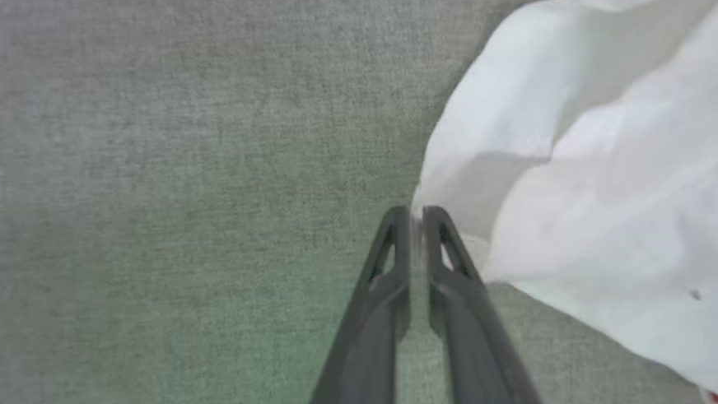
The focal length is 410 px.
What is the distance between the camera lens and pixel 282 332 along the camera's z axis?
127 millimetres

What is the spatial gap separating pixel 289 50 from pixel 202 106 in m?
0.030

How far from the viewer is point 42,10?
0.423 ft

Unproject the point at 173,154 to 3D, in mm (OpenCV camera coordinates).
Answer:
(-53, -14, 125)

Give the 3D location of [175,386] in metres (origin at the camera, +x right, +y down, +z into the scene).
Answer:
(-0.052, 0.053, 0.130)

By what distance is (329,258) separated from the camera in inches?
4.88

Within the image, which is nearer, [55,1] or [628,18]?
[628,18]

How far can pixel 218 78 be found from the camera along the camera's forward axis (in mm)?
123

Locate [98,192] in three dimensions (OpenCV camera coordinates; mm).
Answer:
(-74, -3, 126)

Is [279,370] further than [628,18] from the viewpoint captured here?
Yes

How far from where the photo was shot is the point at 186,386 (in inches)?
5.10

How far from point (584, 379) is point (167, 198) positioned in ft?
0.455

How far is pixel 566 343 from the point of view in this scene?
0.123 meters

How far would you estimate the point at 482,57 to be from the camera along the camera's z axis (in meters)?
0.112

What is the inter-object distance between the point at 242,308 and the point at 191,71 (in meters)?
0.071

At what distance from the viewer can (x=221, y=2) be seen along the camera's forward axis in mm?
123

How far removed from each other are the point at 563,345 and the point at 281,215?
96 millimetres

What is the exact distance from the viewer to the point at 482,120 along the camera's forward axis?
0.359ft

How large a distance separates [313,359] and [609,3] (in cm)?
13.8
